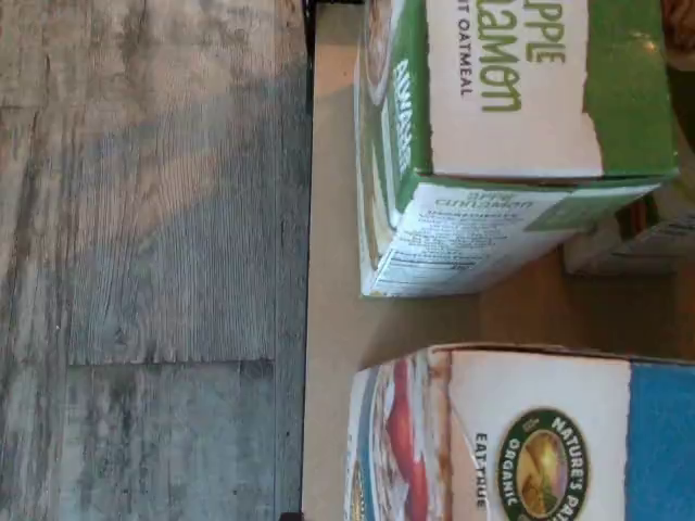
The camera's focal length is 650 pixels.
How far into the scene is the surface at (445, 386), counting from the camera, in cm?
Answer:
14.8 cm
camera to the surface at (418, 161) distance pls
Answer in cm.
Answer:
15.6 cm
Give the depth of the surface at (21, 280) relative to the camera. Answer in cm.
Answer:
43.3 cm
What's the difference between how far the surface at (255, 161) is and how far the surface at (495, 497) is from the camera, in cm?
Answer:
30.4 cm
Along the viewing direction, how far away is the surface at (123, 200), in cm?
Answer:
44.4 cm
How far away from the viewer does the surface at (99, 379) sit, in cm?
Answer:
42.1 cm
Distance of the surface at (99, 379) relative to the surface at (445, 386), in cm?
Answer:
33.2 cm
Checking: how far is the surface at (123, 200) from the surface at (495, 497), in cm?
Answer:
36.5 cm
